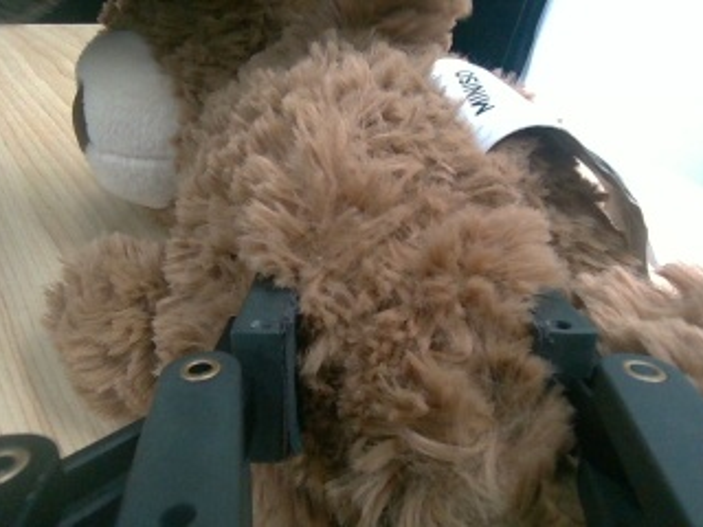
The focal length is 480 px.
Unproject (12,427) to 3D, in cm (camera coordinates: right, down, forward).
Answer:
(-10.3, 5.0, 14.4)

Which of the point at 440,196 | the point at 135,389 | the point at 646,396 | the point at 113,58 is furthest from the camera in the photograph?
the point at 113,58

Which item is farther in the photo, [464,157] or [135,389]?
[135,389]

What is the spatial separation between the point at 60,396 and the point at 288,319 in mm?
121

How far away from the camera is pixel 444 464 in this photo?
0.234ft

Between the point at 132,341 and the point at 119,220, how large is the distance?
0.12 meters

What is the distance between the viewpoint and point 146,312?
138mm

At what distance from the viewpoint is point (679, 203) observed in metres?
0.36

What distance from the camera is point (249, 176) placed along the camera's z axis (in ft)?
0.30

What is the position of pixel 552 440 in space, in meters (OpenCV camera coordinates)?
(0.031, 0.027, 0.072)

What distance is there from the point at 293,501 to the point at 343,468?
0.045 feet

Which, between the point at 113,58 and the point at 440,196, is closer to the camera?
the point at 440,196

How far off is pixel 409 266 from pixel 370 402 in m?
0.02

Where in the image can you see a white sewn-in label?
(488, 99)

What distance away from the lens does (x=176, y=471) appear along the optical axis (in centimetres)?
4.9

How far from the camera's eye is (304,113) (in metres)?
0.10

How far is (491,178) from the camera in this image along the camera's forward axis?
9.3 centimetres

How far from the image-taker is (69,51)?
40.5cm
